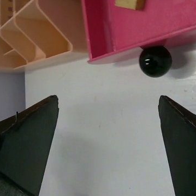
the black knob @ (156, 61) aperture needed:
3.0 cm
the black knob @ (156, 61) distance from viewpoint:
19.2 cm
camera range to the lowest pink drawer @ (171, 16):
20.6 cm
